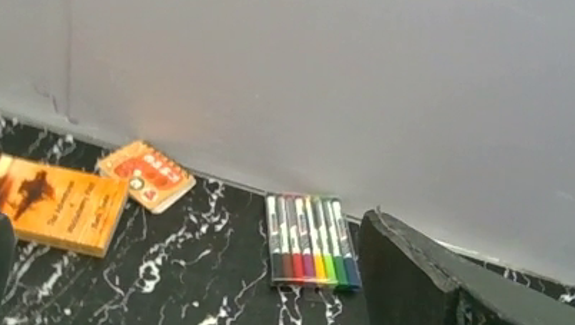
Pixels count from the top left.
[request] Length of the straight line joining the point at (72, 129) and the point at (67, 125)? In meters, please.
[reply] It's about 0.009 m.
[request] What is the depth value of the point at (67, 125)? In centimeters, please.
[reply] 83.6 cm, roughly.
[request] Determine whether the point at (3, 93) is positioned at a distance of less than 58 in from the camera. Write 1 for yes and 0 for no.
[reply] 1
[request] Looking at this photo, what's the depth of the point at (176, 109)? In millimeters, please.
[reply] Its depth is about 803 mm.
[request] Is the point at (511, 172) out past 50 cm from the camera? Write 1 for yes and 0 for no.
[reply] 1
